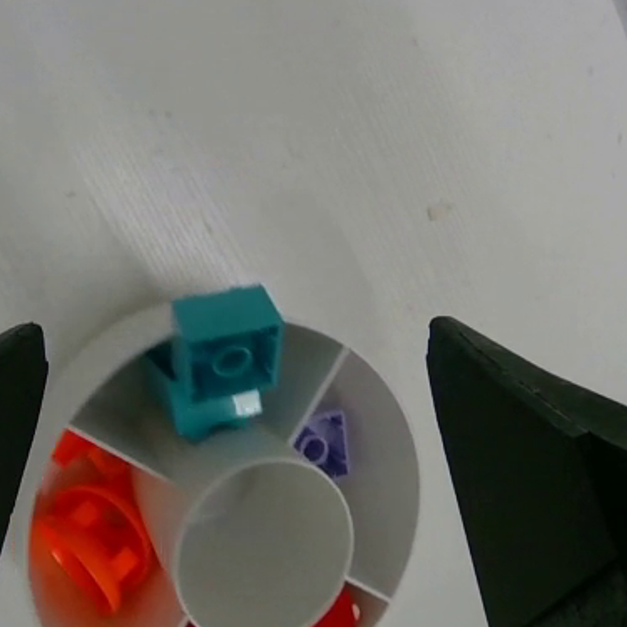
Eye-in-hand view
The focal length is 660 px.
Input: Which direction, right or left, would a robot push the teal brick at (223,356) to get it to the small purple brick at (323,440)?
Output: Right
Input: Considering only the image's vertical axis, to reach the small purple brick at (323,440), which way does the round white bowl at (265,557) need to move?
Output: Up
Input: Picture-wise, does getting the teal brick at (223,356) to the round white bowl at (265,557) require moving it down or up?
Output: Down
